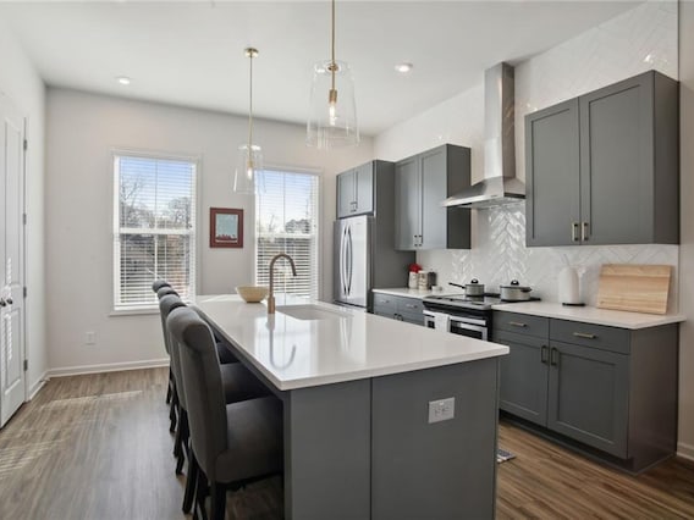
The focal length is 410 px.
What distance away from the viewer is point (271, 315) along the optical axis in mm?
2669

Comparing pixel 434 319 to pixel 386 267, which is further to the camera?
pixel 386 267

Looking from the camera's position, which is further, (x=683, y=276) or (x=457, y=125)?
(x=457, y=125)

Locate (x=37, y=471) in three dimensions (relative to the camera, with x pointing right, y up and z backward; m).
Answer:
(-1.84, -1.26, -2.44)

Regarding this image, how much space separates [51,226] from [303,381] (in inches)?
169

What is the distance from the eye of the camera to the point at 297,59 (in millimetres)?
3708

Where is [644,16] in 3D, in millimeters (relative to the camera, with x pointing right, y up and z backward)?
(2066, 1693, -2882)

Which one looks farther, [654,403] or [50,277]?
[50,277]

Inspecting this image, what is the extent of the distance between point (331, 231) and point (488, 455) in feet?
14.1

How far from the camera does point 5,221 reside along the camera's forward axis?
121 inches

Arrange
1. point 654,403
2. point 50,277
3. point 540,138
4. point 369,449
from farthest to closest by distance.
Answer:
point 50,277 → point 540,138 → point 654,403 → point 369,449

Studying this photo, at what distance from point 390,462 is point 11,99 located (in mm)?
3791

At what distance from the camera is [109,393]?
12.6 ft

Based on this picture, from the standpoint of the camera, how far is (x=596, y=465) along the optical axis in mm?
2568

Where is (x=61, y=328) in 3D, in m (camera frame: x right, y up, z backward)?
(-3.03, -0.73, -4.37)

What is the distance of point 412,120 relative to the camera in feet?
17.3

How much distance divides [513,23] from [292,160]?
3.12 metres

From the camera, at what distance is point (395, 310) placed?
4.42 meters

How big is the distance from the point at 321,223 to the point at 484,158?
2.38 m

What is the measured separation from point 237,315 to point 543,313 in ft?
6.77

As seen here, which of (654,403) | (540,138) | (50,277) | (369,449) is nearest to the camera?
(369,449)

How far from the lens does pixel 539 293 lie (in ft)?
11.8

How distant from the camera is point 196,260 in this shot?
4.96 metres
